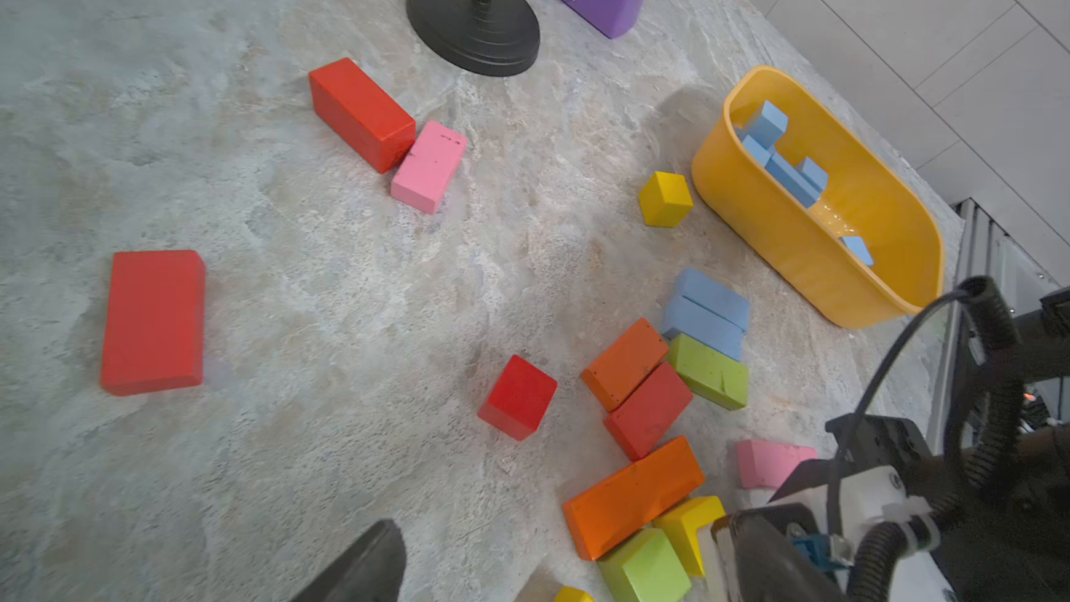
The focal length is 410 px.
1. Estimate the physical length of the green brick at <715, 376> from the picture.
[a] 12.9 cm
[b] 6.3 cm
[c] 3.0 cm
[b]
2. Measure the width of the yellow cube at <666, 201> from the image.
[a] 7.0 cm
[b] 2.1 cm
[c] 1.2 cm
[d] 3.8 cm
[d]
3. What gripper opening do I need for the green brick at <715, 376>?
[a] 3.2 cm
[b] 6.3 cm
[a]
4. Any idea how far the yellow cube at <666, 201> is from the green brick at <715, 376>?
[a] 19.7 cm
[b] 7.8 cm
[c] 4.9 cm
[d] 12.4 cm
[d]
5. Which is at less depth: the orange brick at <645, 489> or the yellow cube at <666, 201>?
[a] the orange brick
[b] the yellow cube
[a]
